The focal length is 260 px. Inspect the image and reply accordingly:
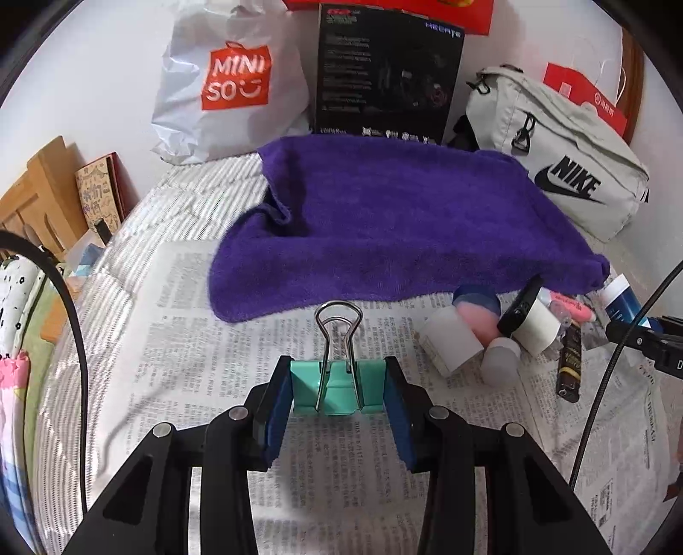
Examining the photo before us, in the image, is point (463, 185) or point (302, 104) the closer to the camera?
point (463, 185)

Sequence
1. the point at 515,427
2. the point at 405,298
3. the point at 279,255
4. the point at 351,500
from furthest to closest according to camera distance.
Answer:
the point at 405,298
the point at 279,255
the point at 351,500
the point at 515,427

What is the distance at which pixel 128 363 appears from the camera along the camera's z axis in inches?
5.05

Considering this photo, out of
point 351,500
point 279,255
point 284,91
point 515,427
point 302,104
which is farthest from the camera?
point 302,104

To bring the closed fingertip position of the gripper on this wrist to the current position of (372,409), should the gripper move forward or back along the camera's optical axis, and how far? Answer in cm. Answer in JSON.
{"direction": "back", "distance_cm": 2.3}

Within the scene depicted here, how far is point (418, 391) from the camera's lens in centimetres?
8.6

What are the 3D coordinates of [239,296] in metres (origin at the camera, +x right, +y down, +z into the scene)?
(-0.060, 0.000, 0.152)

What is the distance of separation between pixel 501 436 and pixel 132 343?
20.6 centimetres

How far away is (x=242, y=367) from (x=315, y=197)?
0.173 meters

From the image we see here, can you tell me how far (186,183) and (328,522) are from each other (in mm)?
366

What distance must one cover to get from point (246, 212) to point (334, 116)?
0.926ft

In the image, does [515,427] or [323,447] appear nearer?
[515,427]

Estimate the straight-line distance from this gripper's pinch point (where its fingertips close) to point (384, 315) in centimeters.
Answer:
5.3

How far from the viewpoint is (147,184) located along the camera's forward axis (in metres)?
0.466

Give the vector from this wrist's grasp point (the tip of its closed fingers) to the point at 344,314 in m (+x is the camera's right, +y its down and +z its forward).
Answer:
(0.004, -0.024, 0.027)

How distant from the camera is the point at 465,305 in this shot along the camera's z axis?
6.06 inches

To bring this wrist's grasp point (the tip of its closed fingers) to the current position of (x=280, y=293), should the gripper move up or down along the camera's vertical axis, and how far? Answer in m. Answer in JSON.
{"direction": "up", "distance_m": 0.037}

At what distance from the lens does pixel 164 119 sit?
9.82 inches

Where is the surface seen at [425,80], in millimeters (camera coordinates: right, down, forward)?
(130, -320, 273)

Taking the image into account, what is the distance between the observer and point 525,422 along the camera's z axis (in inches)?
4.61

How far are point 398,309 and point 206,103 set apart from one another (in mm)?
328

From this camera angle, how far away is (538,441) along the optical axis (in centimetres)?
10.8

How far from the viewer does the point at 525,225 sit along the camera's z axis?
9.58 inches

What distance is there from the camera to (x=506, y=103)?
24.9 cm

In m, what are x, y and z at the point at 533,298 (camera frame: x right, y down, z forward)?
(0.137, 0.001, 0.147)

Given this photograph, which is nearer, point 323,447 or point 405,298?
point 323,447

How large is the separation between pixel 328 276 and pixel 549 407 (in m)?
0.176
